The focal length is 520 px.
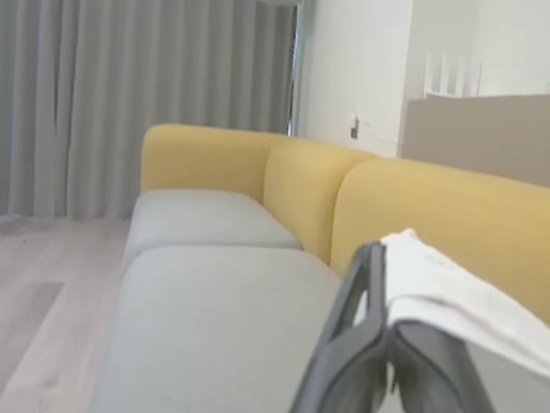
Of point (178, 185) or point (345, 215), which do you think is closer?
point (345, 215)

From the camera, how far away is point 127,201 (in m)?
3.73

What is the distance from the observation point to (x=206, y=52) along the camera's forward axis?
12.023 ft

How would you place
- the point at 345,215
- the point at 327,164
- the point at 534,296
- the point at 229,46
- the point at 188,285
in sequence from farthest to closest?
the point at 229,46 → the point at 327,164 → the point at 345,215 → the point at 188,285 → the point at 534,296

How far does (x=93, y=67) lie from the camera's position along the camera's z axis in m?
3.56

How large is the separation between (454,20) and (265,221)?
3.550ft

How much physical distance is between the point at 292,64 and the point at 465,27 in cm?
198.6

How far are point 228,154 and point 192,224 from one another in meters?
0.99

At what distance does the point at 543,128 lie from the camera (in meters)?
1.16

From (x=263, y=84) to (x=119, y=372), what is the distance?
3.11 m

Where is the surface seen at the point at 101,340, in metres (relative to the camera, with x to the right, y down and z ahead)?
(-0.549, 0.433, 1.814)

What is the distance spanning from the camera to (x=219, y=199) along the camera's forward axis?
8.295 ft

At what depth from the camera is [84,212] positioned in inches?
145.28

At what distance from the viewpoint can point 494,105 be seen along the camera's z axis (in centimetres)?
136.5

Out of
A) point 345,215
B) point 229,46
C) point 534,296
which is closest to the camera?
point 534,296

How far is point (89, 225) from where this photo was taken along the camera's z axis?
11.430ft

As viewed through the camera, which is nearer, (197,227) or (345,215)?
(345,215)

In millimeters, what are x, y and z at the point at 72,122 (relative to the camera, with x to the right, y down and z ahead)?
(-1246, -526, 3588)

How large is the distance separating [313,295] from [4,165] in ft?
9.67

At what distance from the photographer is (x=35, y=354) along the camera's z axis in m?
1.68

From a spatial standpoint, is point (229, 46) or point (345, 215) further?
point (229, 46)

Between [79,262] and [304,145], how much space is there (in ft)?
3.97

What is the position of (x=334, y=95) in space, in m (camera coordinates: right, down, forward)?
(0.319, -0.597, 2.791)
